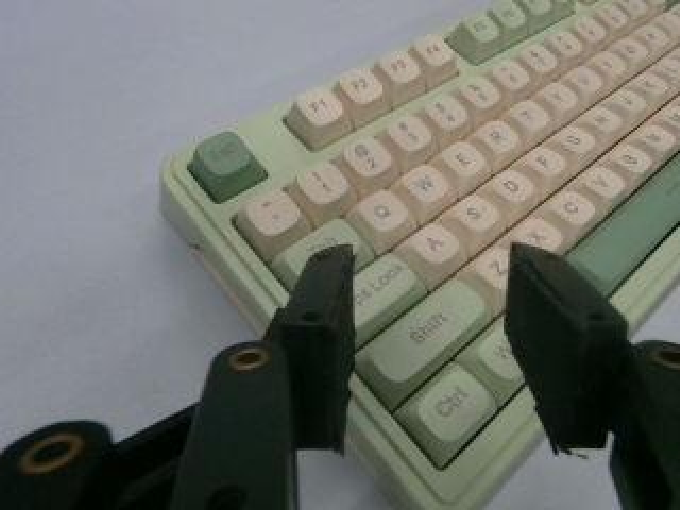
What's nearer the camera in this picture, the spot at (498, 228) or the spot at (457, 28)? The spot at (498, 228).
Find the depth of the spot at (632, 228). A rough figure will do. 15 cm.
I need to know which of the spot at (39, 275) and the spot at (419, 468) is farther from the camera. The spot at (39, 275).
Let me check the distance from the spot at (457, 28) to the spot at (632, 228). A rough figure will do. 11 cm.
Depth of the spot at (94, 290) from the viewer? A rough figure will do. 17 cm.
